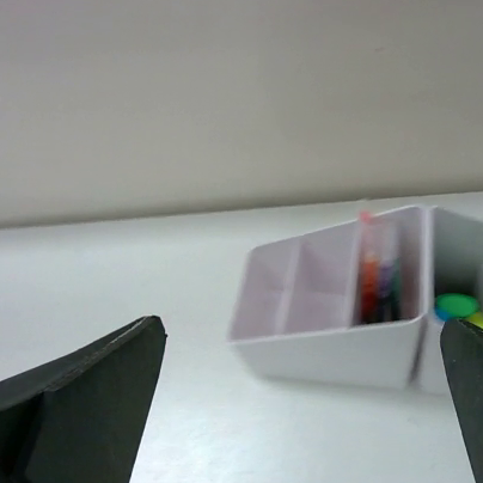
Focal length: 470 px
how far ahead along the gripper direction is the white organiser at (x=328, y=335)
(A) 9.1 centimeters
(B) 14.7 centimeters
(A) 9.1 centimeters
would 25 centimeters of forward travel leave the gripper short of the green-capped marker at (x=456, y=303)
(A) No
(B) Yes
(A) No
Sideways adjustment for the green-capped marker at (x=456, y=303)?
(A) 11.4 centimeters to the right
(B) 11.4 centimeters to the left
(A) 11.4 centimeters to the right
How far to the left or right of where the gripper is pointing is the white organiser at (x=328, y=335)?
1.9 centimeters to the right
